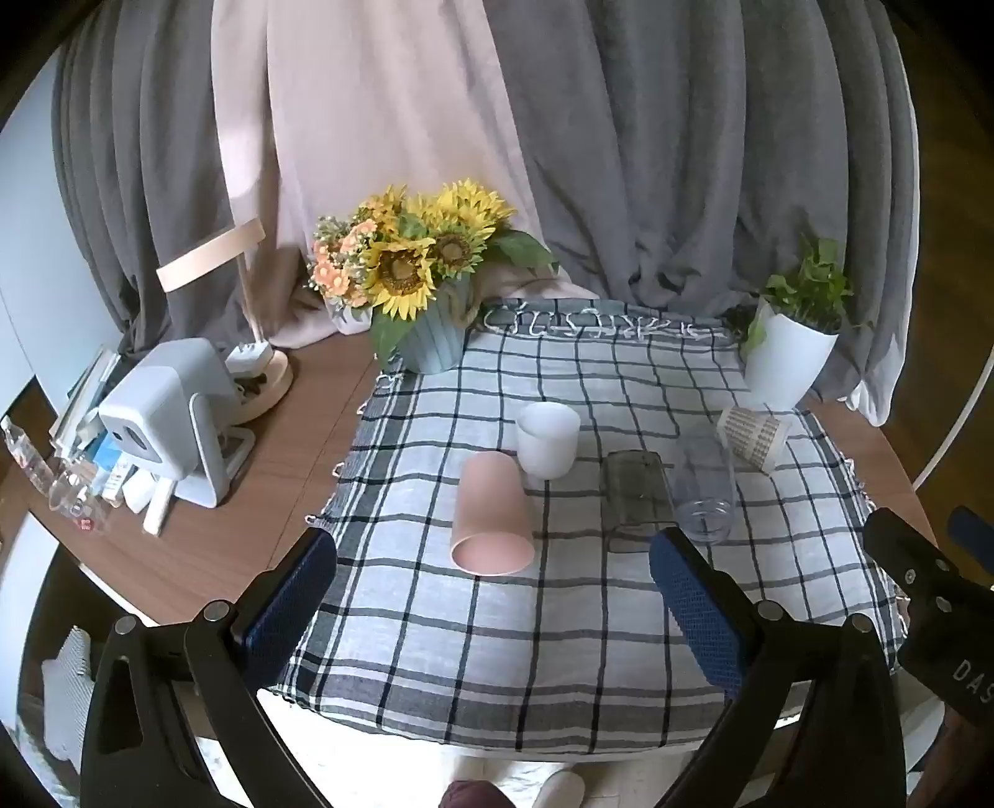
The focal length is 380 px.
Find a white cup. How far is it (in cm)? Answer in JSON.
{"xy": [548, 439], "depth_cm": 37.1}
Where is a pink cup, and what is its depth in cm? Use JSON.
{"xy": [491, 513], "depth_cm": 31.4}
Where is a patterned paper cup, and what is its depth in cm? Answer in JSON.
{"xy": [753, 436], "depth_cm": 38.2}
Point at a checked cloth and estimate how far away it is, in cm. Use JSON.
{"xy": [497, 622], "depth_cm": 30.5}
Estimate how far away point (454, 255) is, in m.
0.396
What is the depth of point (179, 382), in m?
0.323
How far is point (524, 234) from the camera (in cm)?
52.4
